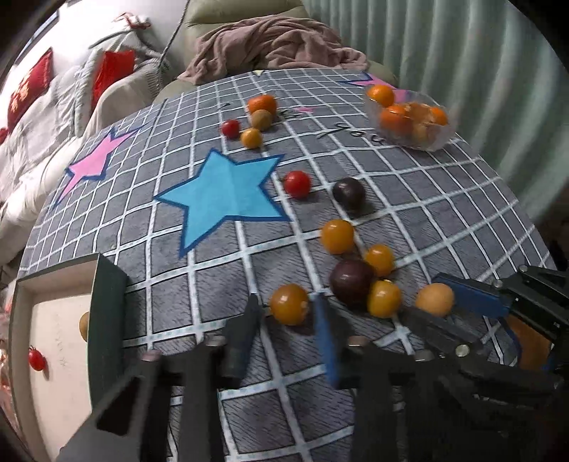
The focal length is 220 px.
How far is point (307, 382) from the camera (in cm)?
10.3
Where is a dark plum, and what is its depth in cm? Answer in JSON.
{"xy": [351, 282], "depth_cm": 11.5}
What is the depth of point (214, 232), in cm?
15.9
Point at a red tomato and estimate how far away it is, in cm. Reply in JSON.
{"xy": [297, 183], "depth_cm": 16.2}
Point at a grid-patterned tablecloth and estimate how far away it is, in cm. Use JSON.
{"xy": [408, 198], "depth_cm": 17.0}
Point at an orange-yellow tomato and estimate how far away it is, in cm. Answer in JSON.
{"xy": [289, 303], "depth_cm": 11.1}
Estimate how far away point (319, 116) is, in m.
0.25
